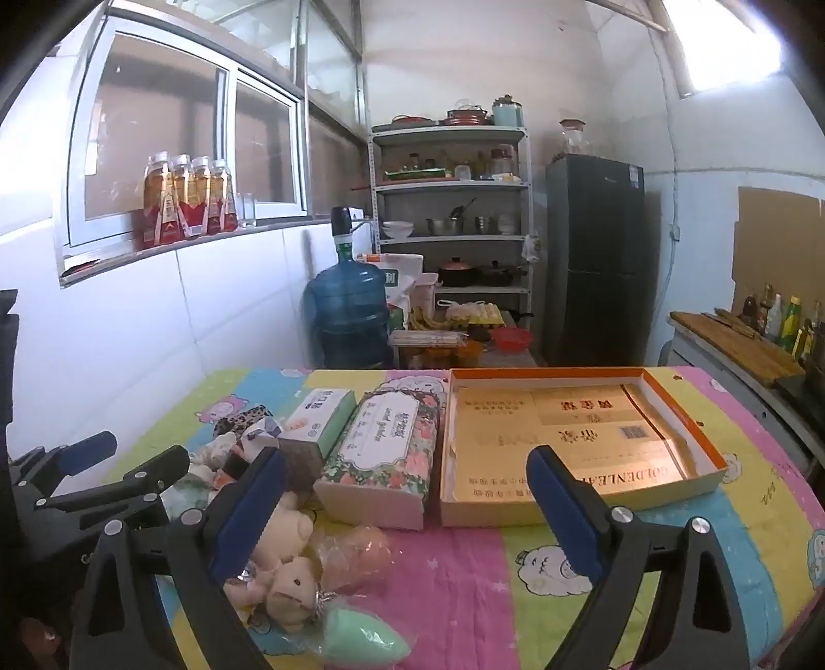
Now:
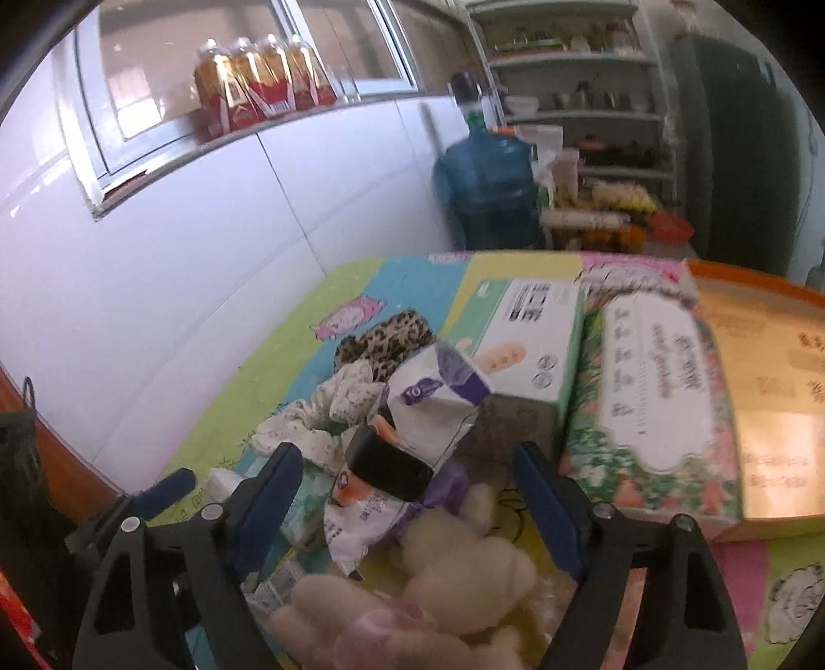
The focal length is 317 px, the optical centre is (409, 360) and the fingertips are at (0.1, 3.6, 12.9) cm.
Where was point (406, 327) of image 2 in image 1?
[258, 416]
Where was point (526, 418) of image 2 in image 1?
[306, 452]
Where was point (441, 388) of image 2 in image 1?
[263, 432]
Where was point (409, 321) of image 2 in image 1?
[260, 412]
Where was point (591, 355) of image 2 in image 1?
[348, 424]
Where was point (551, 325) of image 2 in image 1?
[324, 410]
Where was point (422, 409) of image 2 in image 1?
[255, 441]
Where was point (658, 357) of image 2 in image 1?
[381, 423]
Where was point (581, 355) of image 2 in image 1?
[346, 425]
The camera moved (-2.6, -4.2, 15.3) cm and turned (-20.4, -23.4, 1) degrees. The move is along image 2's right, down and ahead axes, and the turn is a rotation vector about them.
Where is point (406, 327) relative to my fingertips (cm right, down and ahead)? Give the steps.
Same point in image 1: (258, 416)
Lens distortion: too large to triangulate
Depth by eye ≈ 25.2 cm
Right of the camera = (x − centre x) × depth / focal length = (406 − 409) × 25.2 / 317 = -0.2 cm
Down from the camera = (y − centre y) × depth / focal length = (327 − 360) × 25.2 / 317 = -2.6 cm
From the fingertips = (right, down, depth) − fingertips = (-0.2, -2.6, 25.2) − (0.1, 3.6, 12.9) = (-0.3, -6.2, 12.3) cm
Would the fingertips close on that exact spot? no
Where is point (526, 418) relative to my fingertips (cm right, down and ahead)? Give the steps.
Same point in image 1: (306, 452)
Lens distortion: too large to triangulate
Depth by eye ≈ 12.7 cm
Right of the camera ≈ 5.0 cm
Down from the camera ≈ 2.5 cm
From the fingertips = (right, down, depth) − fingertips = (5.0, 2.5, 12.7) − (0.1, 3.6, 12.9) = (4.9, -1.1, -0.2) cm
Would the fingertips close on that exact spot? maybe
